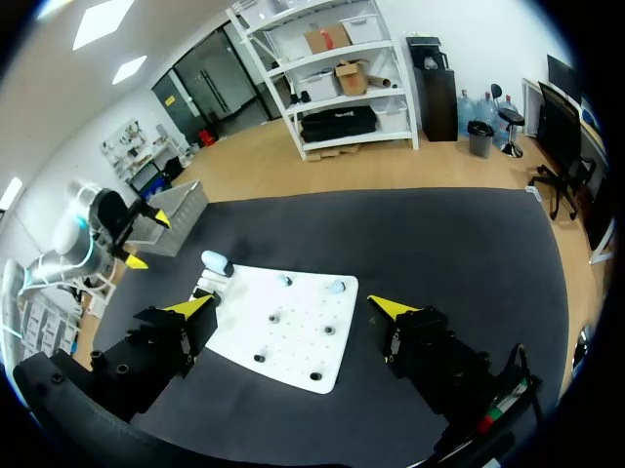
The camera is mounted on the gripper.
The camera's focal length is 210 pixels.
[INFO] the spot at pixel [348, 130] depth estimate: 1747 mm
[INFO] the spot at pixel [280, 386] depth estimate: 205 mm
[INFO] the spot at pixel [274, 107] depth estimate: 3400 mm
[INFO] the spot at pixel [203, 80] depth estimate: 3068 mm
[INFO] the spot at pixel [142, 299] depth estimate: 417 mm
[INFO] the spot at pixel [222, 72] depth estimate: 2914 mm
